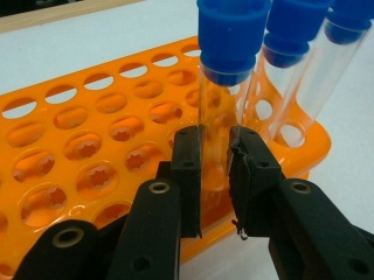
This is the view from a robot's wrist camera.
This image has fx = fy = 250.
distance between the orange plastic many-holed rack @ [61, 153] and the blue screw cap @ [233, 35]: 10.3 cm.
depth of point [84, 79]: 15.6 cm.
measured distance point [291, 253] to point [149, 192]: 4.1 cm.
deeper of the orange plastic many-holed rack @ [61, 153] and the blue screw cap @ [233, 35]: The orange plastic many-holed rack.
